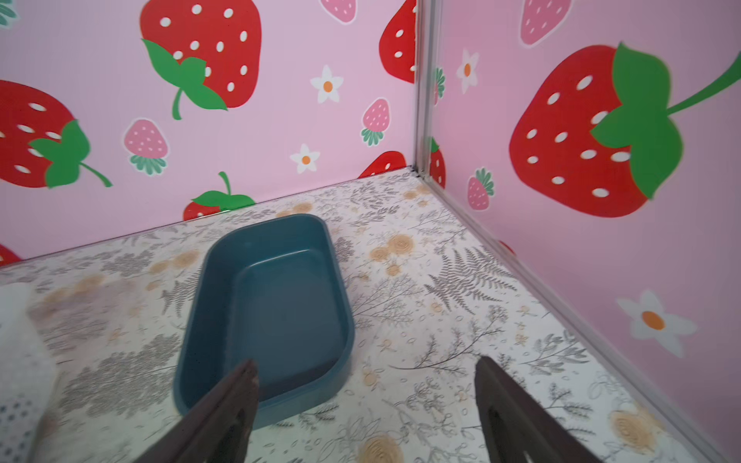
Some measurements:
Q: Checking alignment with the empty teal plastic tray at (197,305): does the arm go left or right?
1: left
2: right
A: 1
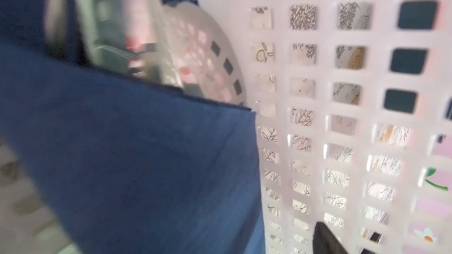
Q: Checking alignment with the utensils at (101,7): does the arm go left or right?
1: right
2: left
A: 2
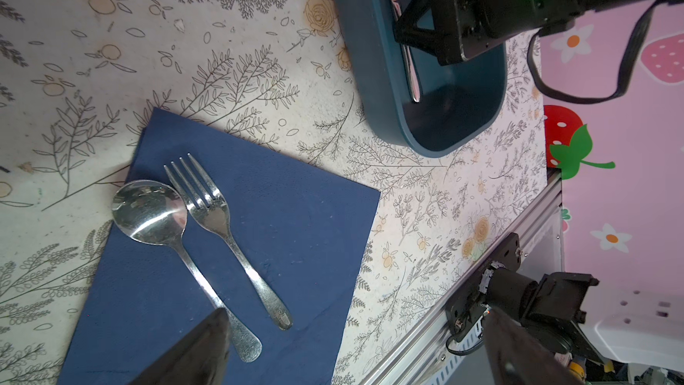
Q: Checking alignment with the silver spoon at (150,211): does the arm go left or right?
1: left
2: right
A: 1
